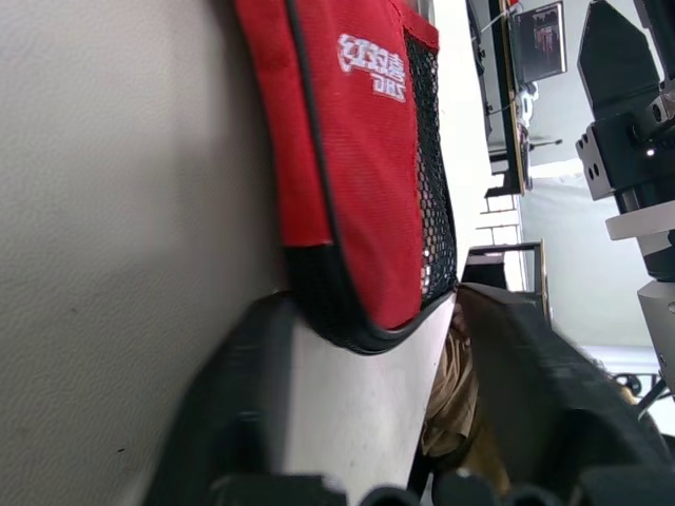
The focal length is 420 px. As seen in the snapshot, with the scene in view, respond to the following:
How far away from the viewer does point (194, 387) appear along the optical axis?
0.079 meters

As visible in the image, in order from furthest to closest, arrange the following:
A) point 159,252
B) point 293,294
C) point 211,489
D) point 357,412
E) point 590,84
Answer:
1. point 590,84
2. point 357,412
3. point 293,294
4. point 159,252
5. point 211,489

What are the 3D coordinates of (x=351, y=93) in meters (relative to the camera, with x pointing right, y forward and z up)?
(0.003, 0.110, 0.044)

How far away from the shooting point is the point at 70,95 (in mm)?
71

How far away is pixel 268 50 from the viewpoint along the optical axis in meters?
0.097

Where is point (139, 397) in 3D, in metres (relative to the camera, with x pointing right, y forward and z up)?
(-0.037, 0.077, -0.026)

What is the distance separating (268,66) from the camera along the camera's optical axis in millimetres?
99

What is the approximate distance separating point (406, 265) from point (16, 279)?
94 millimetres

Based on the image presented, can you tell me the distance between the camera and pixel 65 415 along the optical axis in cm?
6.7

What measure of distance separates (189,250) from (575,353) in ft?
0.254

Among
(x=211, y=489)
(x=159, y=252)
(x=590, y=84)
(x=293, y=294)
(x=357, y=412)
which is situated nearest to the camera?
(x=211, y=489)

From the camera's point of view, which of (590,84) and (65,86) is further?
(590,84)

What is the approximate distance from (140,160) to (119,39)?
2.3 centimetres

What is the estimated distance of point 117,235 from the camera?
7.5 cm

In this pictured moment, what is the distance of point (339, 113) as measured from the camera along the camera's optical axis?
104 mm

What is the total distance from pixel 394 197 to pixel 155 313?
7.5 centimetres

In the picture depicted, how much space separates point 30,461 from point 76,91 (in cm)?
6.1

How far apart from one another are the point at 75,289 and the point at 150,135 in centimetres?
3.4

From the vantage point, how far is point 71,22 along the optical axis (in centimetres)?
7.1

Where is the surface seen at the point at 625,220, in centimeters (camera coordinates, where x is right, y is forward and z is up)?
(11.5, 16.5, 1.5)

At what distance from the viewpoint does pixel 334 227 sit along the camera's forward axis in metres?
0.102

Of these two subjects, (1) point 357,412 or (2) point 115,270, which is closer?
(2) point 115,270

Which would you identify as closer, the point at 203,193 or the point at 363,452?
the point at 203,193
